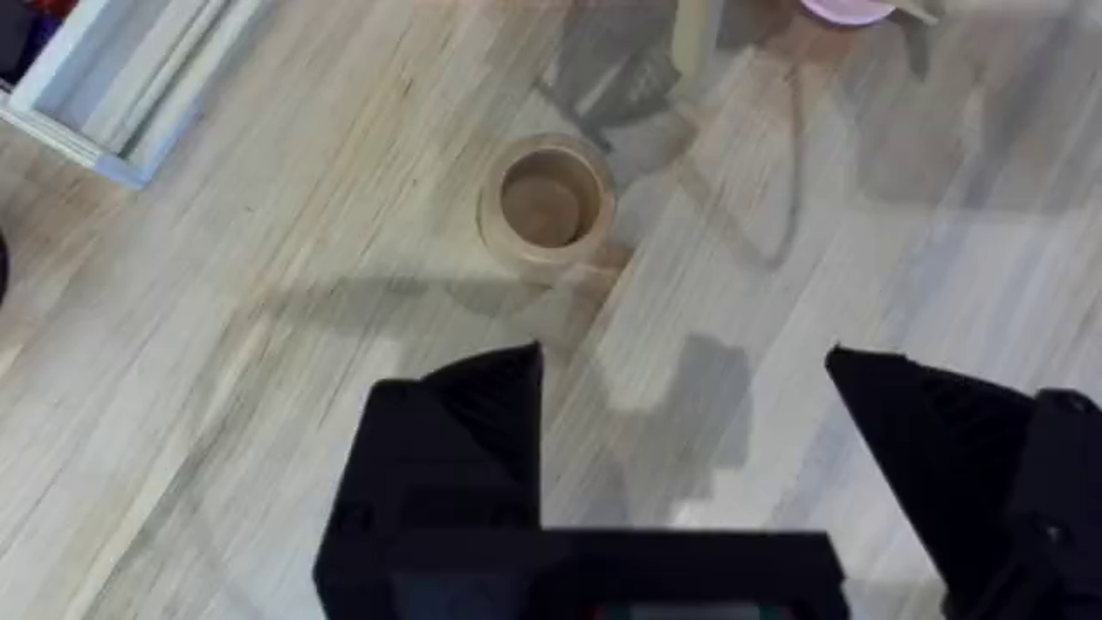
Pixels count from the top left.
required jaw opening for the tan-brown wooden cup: 58 mm
